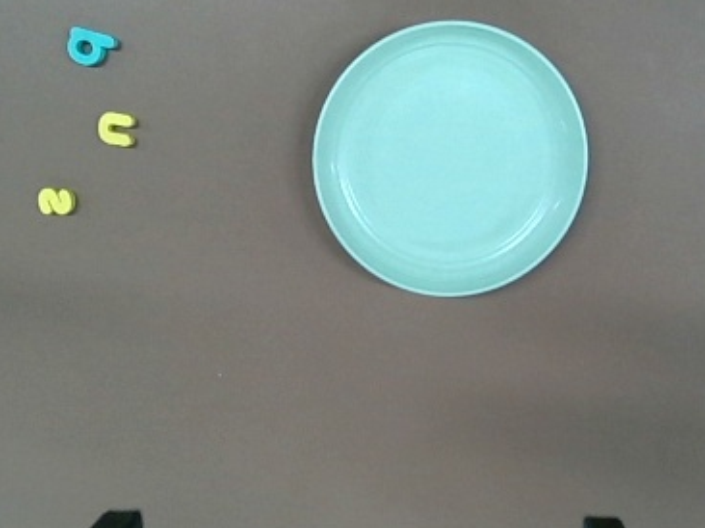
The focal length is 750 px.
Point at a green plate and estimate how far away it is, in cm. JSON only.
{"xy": [451, 160], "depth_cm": 55.9}
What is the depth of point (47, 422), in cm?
60.7
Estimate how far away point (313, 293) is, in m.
0.58
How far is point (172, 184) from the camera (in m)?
0.56
